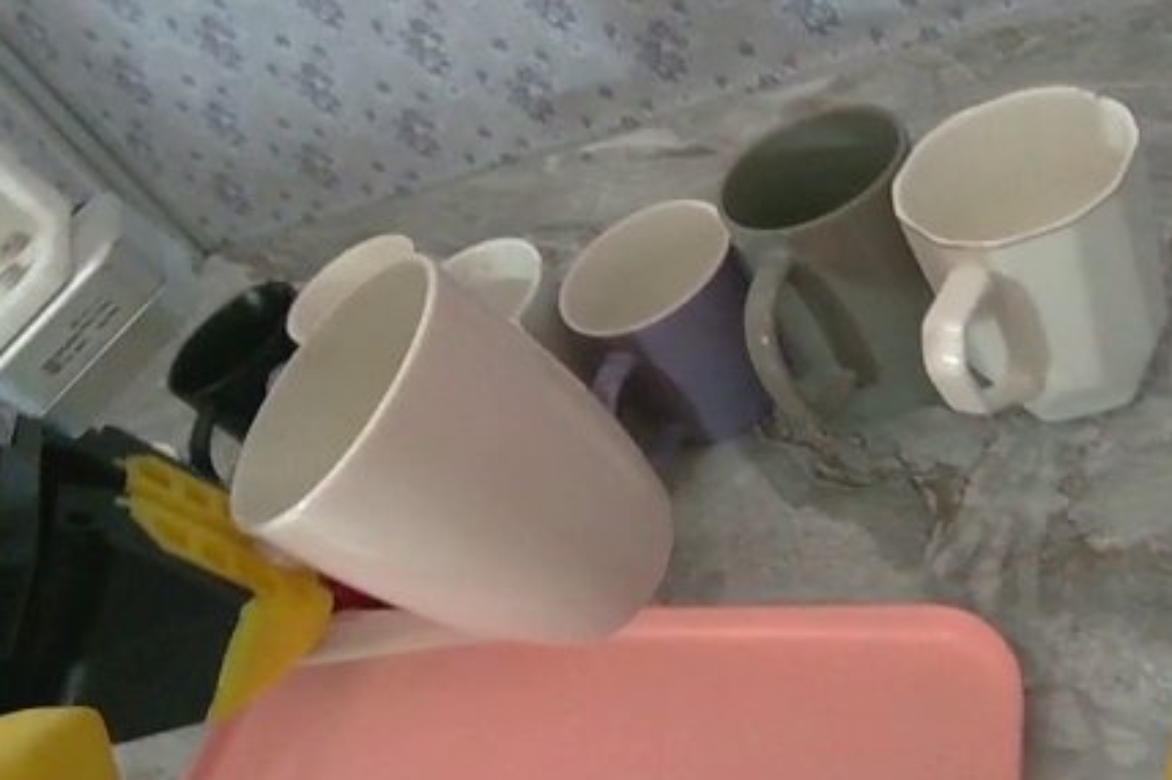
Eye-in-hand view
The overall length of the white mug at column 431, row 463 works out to 109 millimeters.
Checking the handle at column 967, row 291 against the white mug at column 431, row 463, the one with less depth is the white mug.
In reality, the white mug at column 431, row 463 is 77 millimeters wide.
